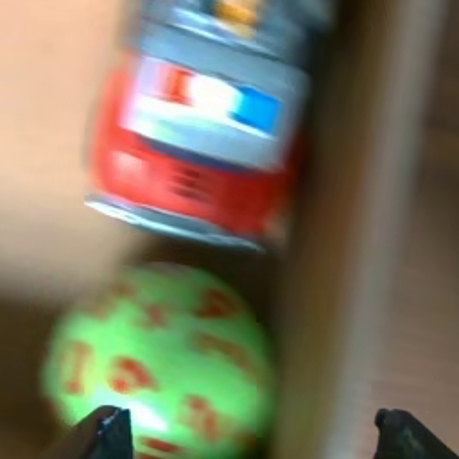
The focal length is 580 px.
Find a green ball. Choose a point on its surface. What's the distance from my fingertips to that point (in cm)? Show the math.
Where the fingertips would meet: at (249, 455), depth ≈ 9.5 cm
Green ball: at (158, 345), depth ≈ 15.8 cm
Ahead = object depth − fingertip depth = 15.8 − 9.5 = 6.3 cm
Right of the fingertips ≈ -2.5 cm
Down from the fingertips ≈ -0.7 cm
Straight-line distance = √(ahead² + right² + down²) = √(6.3² + (-2.5)² + (-0.7)²) = 6.8 cm
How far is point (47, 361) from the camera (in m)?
0.20
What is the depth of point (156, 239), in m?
0.21
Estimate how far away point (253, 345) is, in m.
0.18
